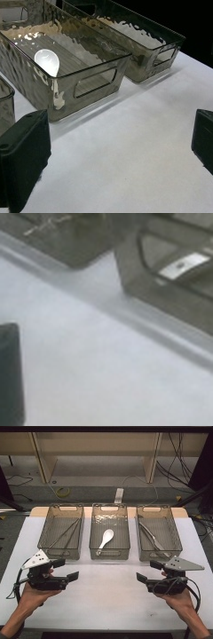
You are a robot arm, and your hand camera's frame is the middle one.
1. Find the depth of the point at (9, 361). Roughly is fine.
Approximately 3 inches.
2. What is the depth value of the point at (66, 409)? Roughly is fine.
About 11 inches.
3. Need the closer of the point at (137, 279) and the point at (29, 247) to the camera.
Going with the point at (137, 279).
